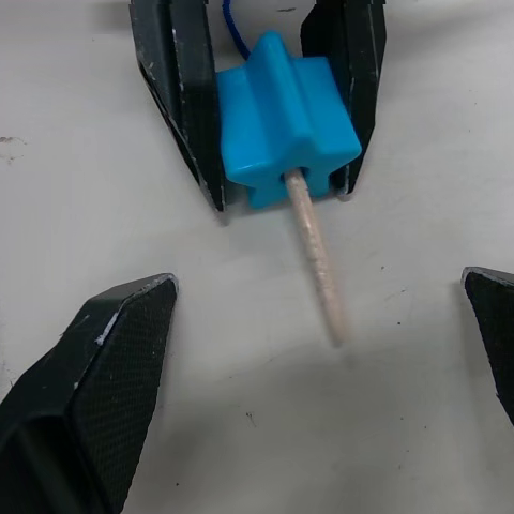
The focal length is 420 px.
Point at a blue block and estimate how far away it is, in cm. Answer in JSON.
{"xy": [286, 122], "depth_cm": 9.2}
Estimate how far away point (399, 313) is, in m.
0.11
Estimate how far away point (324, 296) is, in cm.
10.3
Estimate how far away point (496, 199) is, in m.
0.12
